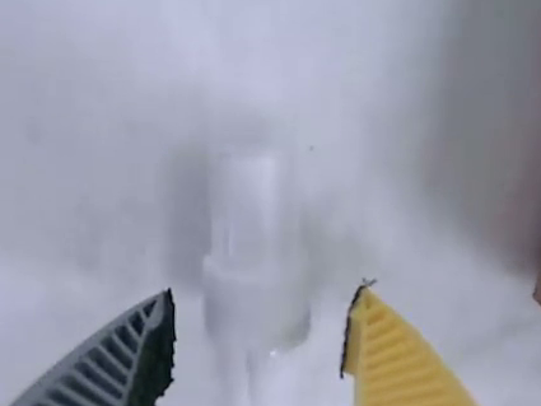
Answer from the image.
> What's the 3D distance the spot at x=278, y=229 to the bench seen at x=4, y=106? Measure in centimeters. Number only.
6
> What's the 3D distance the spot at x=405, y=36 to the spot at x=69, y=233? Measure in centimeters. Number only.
8
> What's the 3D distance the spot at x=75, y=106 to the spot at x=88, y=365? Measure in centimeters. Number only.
5
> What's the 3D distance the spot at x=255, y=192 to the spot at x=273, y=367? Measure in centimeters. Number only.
5
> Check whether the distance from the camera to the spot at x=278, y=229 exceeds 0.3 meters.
no
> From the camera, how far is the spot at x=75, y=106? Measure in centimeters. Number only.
12
